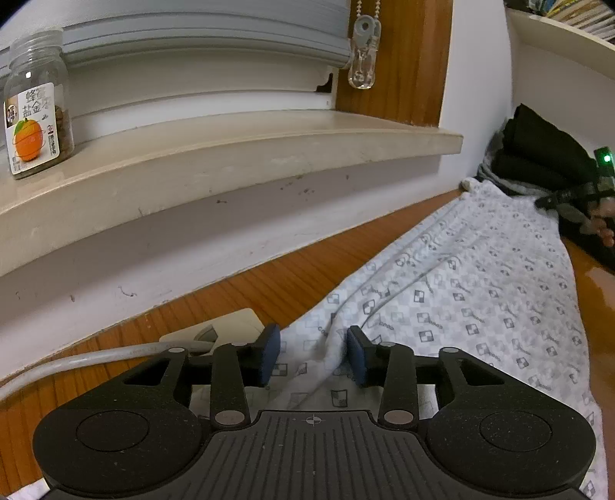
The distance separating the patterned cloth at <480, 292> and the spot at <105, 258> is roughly 27 cm.
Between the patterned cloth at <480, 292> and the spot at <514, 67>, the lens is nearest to the patterned cloth at <480, 292>.
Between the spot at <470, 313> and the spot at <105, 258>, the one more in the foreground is the spot at <105, 258>.
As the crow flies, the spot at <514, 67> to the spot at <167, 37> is 85 cm.
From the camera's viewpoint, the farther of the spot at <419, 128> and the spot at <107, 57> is the spot at <419, 128>.
